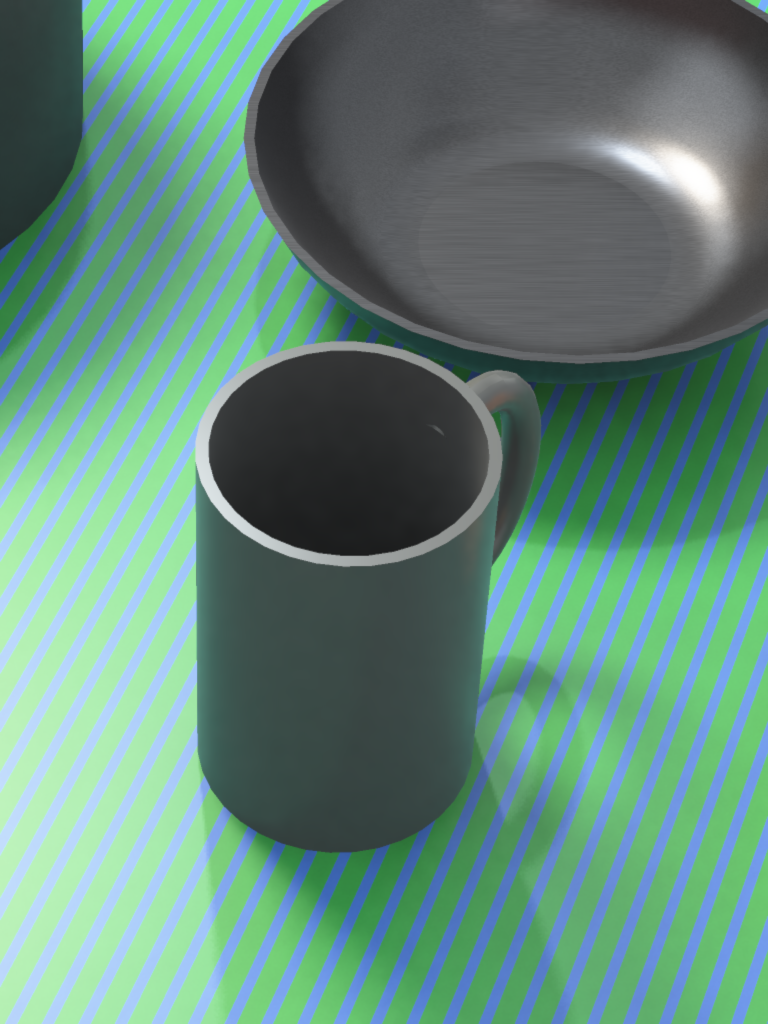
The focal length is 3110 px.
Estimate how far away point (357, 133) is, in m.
0.927
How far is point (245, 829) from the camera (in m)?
0.776
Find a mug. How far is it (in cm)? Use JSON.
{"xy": [350, 641], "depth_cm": 71.1}
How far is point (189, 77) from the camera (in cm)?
96.6
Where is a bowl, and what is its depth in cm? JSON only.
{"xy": [526, 176], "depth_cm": 93.6}
